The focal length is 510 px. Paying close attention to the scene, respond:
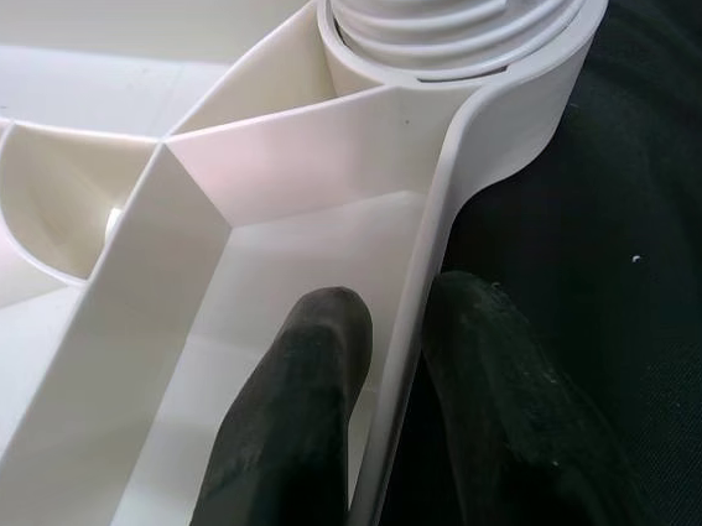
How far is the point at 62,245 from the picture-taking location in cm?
13.1

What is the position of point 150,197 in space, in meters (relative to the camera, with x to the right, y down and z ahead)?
(-0.045, -0.015, 0.112)

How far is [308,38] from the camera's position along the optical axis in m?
0.125

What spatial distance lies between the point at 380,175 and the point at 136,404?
8.2cm

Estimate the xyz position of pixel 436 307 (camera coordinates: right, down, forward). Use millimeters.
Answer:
(14, 8, 85)

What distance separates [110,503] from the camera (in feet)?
0.376

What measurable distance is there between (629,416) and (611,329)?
0.061ft

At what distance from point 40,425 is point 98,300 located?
26mm

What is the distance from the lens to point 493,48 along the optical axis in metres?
0.096

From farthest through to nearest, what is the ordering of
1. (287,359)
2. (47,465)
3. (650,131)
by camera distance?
(650,131)
(47,465)
(287,359)

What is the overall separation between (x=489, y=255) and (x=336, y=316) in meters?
0.058

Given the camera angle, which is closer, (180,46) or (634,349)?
(634,349)

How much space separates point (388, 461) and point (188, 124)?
0.087m

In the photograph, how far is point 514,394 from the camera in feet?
0.203

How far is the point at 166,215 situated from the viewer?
11.9cm

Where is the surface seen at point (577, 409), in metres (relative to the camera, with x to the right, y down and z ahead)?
(0.027, 0.018, 0.060)

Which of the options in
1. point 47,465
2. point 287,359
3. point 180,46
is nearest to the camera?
point 287,359

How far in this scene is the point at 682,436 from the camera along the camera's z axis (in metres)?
0.099

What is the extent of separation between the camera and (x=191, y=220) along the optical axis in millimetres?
128

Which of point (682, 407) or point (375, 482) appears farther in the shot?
point (682, 407)

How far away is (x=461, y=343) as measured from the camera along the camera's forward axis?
2.90 inches

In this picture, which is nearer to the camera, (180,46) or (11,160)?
(11,160)

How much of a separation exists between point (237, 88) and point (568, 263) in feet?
0.299
